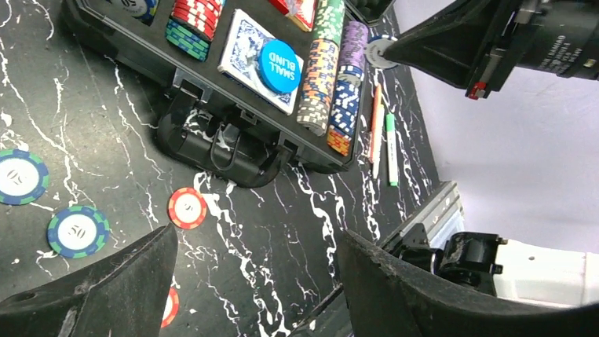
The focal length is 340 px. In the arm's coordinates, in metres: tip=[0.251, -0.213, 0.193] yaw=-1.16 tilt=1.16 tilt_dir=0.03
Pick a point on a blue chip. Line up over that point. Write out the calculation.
Blue chip: pixel (279, 62)
Going straight down, the gripper lands at: (117, 234)
Gap right in the image ≈ 0.112 m
Gap up in the image ≈ 0.161 m
Image right, in the arm's axes = (cos(yaw), sin(yaw)) = (cos(-1.16), sin(-1.16)) = (0.399, -0.917)
Image up, in the arm's axes = (-sin(yaw), cos(yaw)) = (0.917, 0.399)
Move = gap right × image right + gap up × image up = 0.112 × (0.399, -0.917) + 0.161 × (0.917, 0.399) = (0.192, -0.038) m
New position = tip + move = (0.251, -0.213) + (0.192, -0.038) = (0.443, -0.251) m
Length of the move = √(0.192² + (-0.038)²) = 0.196 m
Lined up before moving (within 0.02 m)? 0.196 ≥ 0.02, so no
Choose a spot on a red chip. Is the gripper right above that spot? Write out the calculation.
Red chip: pixel (188, 208)
Going straight down, the gripper lands at: (117, 234)
Gap right in the image ≈ 0.065 m
Gap up in the image ≈ 0.026 m
Image right, in the arm's axes = (cos(yaw), sin(yaw)) = (cos(-1.16), sin(-1.16)) = (0.399, -0.917)
Image up, in the arm's axes = (-sin(yaw), cos(yaw)) = (0.917, 0.399)
Move = gap right × image right + gap up × image up = 0.065 × (0.399, -0.917) + 0.026 × (0.917, 0.399) = (0.050, -0.049) m
New position = tip + move = (0.251, -0.213) + (0.050, -0.049) = (0.301, -0.262) m
Length of the move = √(0.050² + (-0.049)²) = 0.070 m
Lined up (within 0.02 m)? 0.070 ≥ 0.02, so no
